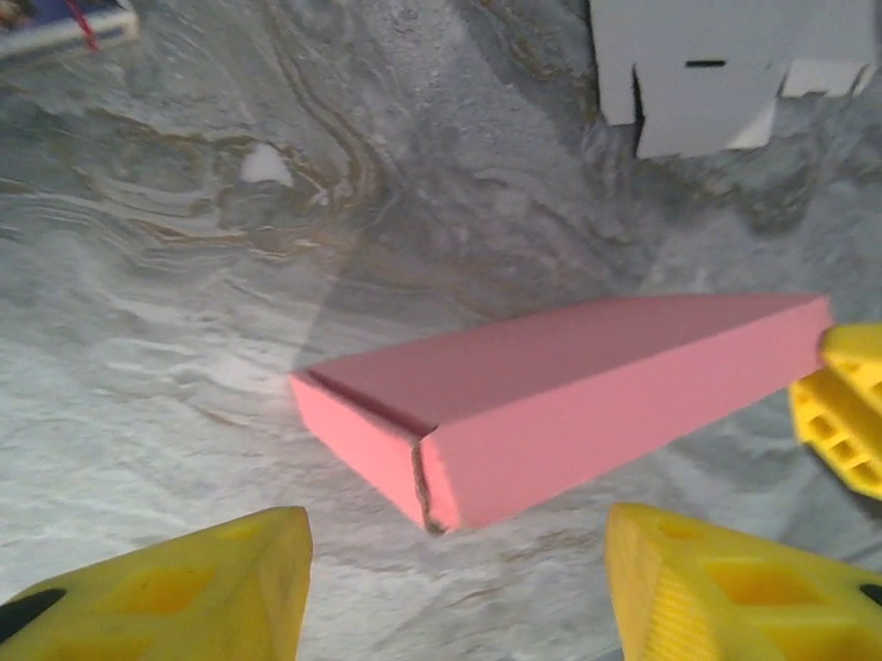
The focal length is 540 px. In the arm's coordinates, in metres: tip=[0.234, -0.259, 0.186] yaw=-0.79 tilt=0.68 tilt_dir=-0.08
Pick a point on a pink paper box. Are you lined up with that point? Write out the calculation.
Pink paper box: at (473, 426)
Going straight down, the gripper lands at: (255, 402)
Error right in the picture ≈ 0.027 m
Error up in the picture ≈ 0.010 m (as if seen from straight overhead; perspective puts the point's pixel below the landing spot)
Picture right, in the arm's axes = (cos(yaw), sin(yaw)) = (cos(-0.79), sin(-0.79)) = (0.704, -0.710)
Picture up, in the arm's axes = (-sin(yaw), cos(yaw)) = (0.710, 0.704)
Move = error right · picture right + error up · picture up = 0.027 · (0.704, -0.710) + 0.010 · (0.710, 0.704) = (0.026, -0.012) m
Goal = tip + move = (0.234, -0.259) + (0.026, -0.012) = (0.260, -0.271) m
Length of the move = √(0.026² + (-0.012)²) = 0.029 m
Lined up (within 0.02 m)? 0.029 ≥ 0.02, so no
